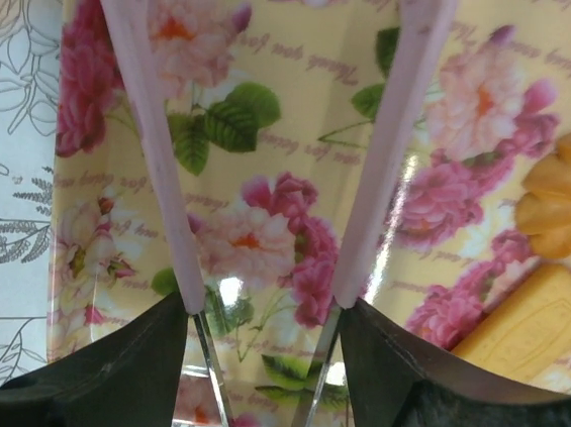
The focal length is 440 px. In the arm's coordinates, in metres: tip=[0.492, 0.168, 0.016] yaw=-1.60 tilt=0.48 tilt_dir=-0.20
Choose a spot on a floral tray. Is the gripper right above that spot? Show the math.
Floral tray: pixel (277, 141)
Spot straight below the gripper: (261, 294)
Gap right in the image ≈ 0.005 m
Gap up in the image ≈ 0.053 m
Image right, in the arm's axes = (cos(yaw), sin(yaw)) = (cos(-1.60), sin(-1.60)) = (-0.029, -1.000)
Image up, in the arm's axes = (-sin(yaw), cos(yaw)) = (1.000, -0.029)
Move = gap right · image right + gap up · image up = 0.005 · (-0.029, -1.000) + 0.053 · (1.000, -0.029) = (0.053, -0.007) m
Goal = tip + move = (0.492, 0.168) + (0.053, -0.007) = (0.545, 0.161) m
Distance to move = √(0.053² + (-0.007)²) = 0.053 m
Lined up (within 0.02 m)? 0.053 ≥ 0.02, so no
